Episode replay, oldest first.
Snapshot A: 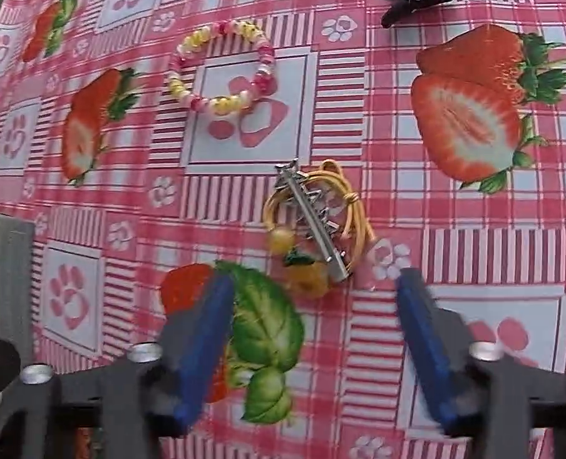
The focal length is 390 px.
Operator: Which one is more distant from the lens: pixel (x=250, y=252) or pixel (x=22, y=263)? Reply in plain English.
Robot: Pixel (x=22, y=263) lies farther out.
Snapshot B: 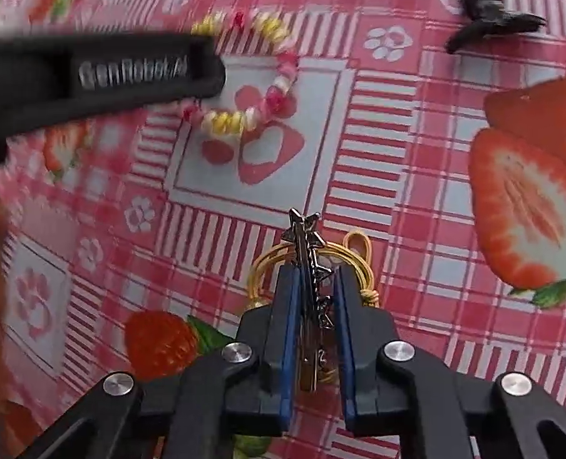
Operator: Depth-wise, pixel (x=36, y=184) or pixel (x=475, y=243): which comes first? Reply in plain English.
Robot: Pixel (x=475, y=243) is closest.
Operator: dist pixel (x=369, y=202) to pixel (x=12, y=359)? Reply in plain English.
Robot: My estimate is 256 mm.
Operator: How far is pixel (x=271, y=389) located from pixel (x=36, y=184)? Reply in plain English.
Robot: They're about 223 mm apart.
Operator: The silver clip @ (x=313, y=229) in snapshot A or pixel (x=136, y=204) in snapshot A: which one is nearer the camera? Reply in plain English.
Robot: The silver clip @ (x=313, y=229) in snapshot A is in front.
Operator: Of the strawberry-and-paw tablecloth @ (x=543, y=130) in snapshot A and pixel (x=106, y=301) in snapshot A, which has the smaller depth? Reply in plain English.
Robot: Going with the strawberry-and-paw tablecloth @ (x=543, y=130) in snapshot A.
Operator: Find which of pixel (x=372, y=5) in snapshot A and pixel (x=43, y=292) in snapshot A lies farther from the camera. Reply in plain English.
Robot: Pixel (x=43, y=292) in snapshot A is the farther one.
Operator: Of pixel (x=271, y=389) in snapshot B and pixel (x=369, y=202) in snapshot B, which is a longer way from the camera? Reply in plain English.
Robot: That's pixel (x=369, y=202) in snapshot B.
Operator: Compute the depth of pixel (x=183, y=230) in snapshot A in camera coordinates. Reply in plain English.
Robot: Looks like 205 mm.
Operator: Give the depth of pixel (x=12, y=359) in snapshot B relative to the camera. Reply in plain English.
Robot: Looks like 210 mm.
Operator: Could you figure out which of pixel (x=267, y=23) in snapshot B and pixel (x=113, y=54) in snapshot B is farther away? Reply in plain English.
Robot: Pixel (x=267, y=23) in snapshot B is more distant.
